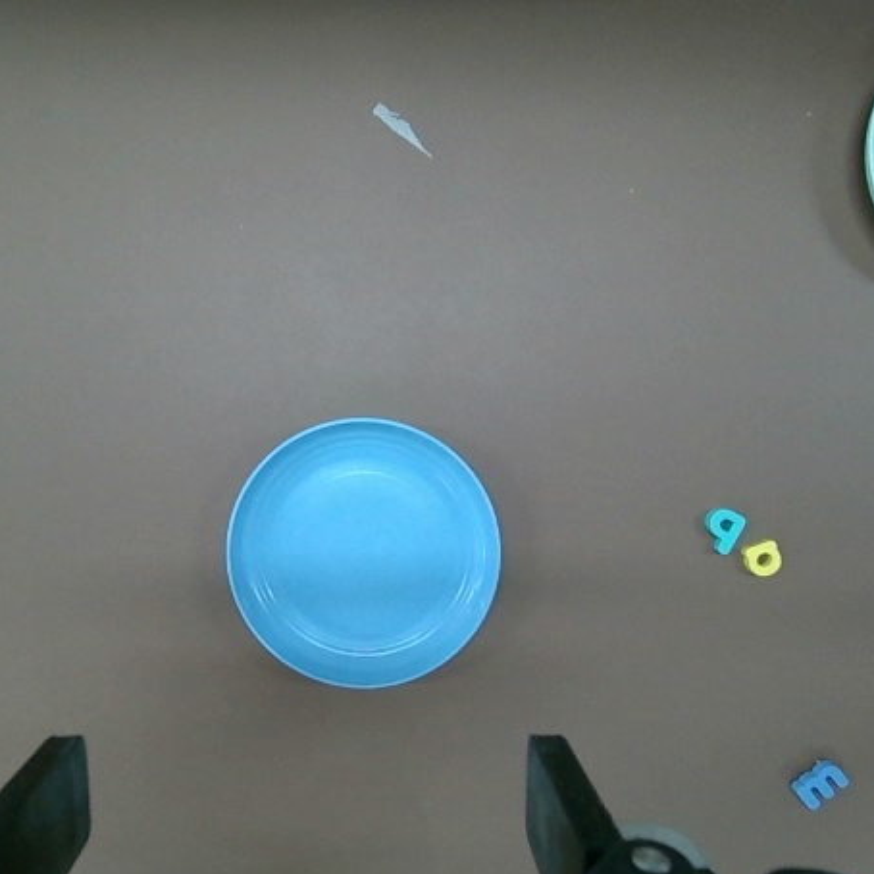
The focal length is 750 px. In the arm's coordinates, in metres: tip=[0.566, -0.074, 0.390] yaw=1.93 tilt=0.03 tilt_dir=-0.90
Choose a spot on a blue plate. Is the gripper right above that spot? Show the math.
Blue plate: pixel (364, 534)
Spot straight below the gripper: (358, 502)
Error right in the image ~ 0.004 m
Error up in the image ~ -0.024 m
Image right, in the arm's axes = (cos(yaw), sin(yaw)) = (cos(1.93), sin(1.93)) = (-0.352, 0.936)
Image up, in the arm's axes = (-sin(yaw), cos(yaw)) = (-0.936, -0.352)
Move = error right * image right + error up * image up = 0.004 * (-0.352, 0.936) + (-0.024) * (-0.936, -0.352) = (0.021, 0.012) m
Goal = tip + move = (0.566, -0.074) + (0.021, 0.012) = (0.587, -0.062) m
Distance to move = sqrt(0.021**2 + 0.012**2) = 0.024 m
Lined up (within 0.02 m)? 0.024 >= 0.02, so no
